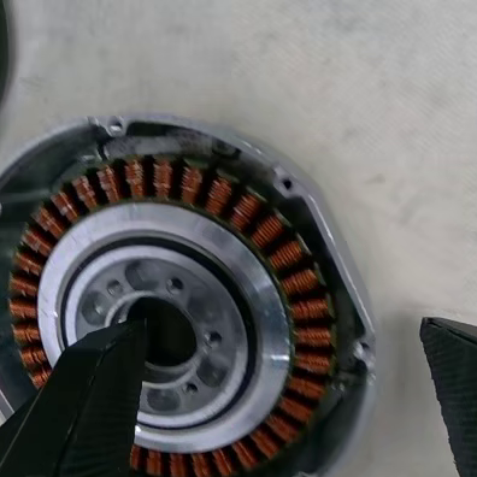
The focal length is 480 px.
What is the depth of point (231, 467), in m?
0.112
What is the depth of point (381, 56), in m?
0.099
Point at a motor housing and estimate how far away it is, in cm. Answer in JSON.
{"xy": [165, 319], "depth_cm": 10.8}
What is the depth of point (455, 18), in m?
0.094
